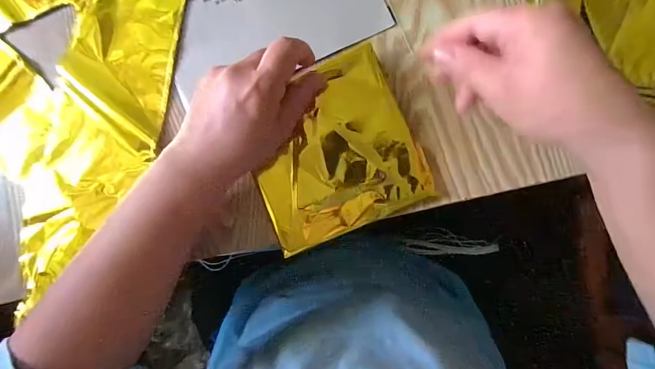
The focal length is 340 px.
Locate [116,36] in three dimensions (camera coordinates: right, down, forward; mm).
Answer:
(-190, -133, 310)

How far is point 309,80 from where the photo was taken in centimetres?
27.2

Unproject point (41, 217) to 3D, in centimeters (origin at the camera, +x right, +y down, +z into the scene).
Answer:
(-27.1, 3.1, 32.6)

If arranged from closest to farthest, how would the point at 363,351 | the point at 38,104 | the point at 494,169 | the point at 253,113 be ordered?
the point at 253,113 → the point at 363,351 → the point at 494,169 → the point at 38,104

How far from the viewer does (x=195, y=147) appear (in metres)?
0.246

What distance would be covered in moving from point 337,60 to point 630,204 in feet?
0.711

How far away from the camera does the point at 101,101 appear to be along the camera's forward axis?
1.026ft

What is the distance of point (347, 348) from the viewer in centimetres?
26.5

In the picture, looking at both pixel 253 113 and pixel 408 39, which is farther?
pixel 408 39

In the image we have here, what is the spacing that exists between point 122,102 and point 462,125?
299 millimetres

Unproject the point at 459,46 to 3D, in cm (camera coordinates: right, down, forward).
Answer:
(8.7, -9.1, 22.6)

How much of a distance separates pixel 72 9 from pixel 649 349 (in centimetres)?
57.3

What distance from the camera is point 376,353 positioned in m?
0.254

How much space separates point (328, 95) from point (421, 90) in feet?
0.260

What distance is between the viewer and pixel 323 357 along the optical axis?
0.250 metres

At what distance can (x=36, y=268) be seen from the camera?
1.031ft

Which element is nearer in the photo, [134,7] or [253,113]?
[253,113]

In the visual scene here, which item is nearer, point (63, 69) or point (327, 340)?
point (327, 340)

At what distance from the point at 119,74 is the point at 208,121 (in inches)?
5.33

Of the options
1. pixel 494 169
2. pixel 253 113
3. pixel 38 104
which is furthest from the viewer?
pixel 38 104

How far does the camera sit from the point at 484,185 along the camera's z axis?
0.289 m

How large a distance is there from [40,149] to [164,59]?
0.481 feet

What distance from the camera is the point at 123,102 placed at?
310mm
